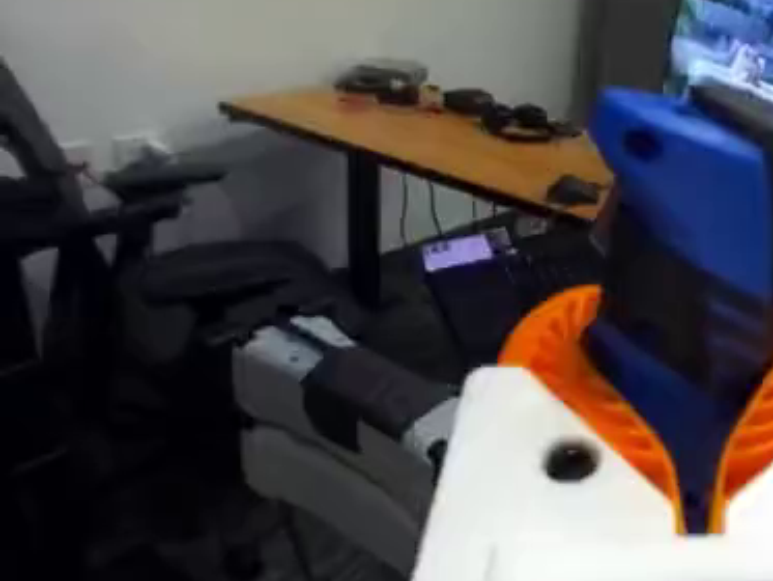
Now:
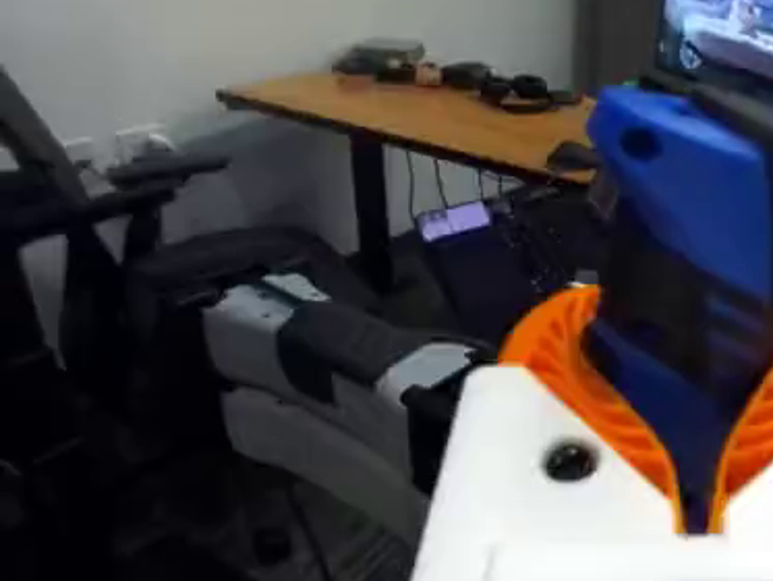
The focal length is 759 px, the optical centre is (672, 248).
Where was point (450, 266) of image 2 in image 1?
[451, 298]
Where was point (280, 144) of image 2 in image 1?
[277, 157]
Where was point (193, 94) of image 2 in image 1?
[193, 104]
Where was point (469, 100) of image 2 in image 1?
[470, 127]
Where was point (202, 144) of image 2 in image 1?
[199, 154]
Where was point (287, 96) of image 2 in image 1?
[288, 111]
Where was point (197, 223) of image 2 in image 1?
[189, 233]
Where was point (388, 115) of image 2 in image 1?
[388, 136]
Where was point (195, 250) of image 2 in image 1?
[189, 263]
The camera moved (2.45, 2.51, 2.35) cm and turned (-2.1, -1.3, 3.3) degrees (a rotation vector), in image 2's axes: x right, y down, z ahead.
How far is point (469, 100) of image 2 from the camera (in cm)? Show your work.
Same point in image 1: (470, 127)
Lens distortion: small
With the camera's turn undone = (470, 127) rotated by (2.1, 1.3, -3.3) degrees = (480, 110)
Parallax in x = 480 − 469 = 11 px
Pixels from centre = 480 − 672 = -192 px
Depth = (focal length × move right − pixels from centre × move ahead) ÷ parallax = (759 × 2.45 − (-192) × 2.35) ÷ 11 = (1859.55 − (-451.2)) ÷ 11 = 2310.75 ÷ 11 = 210.1 cm
